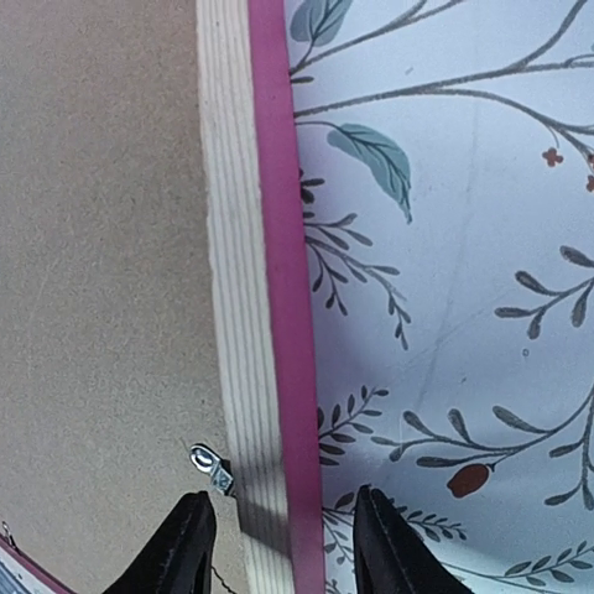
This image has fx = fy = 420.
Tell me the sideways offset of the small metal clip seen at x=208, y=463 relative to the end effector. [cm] left by 2.1
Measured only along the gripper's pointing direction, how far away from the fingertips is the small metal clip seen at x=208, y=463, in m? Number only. 0.021
